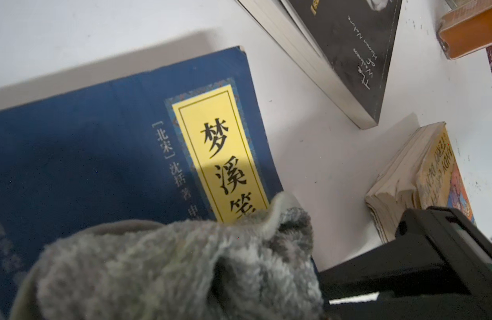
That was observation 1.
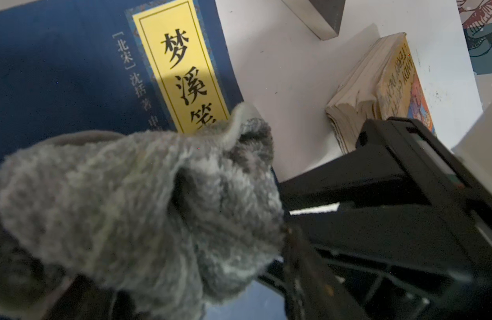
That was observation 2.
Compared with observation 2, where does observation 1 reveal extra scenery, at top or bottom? Top.
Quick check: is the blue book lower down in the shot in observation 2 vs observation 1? No.
